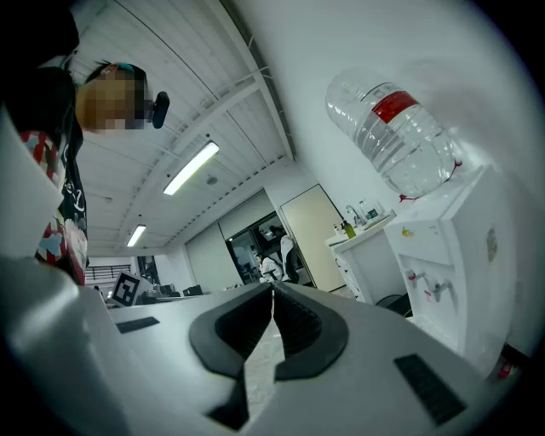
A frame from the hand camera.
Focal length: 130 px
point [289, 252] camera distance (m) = 2.2
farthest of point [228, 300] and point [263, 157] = point [263, 157]
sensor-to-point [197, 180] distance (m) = 2.4
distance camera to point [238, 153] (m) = 2.3
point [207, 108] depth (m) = 1.3
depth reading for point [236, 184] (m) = 3.1
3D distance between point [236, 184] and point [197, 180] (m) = 1.0
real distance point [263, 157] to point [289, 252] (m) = 2.0
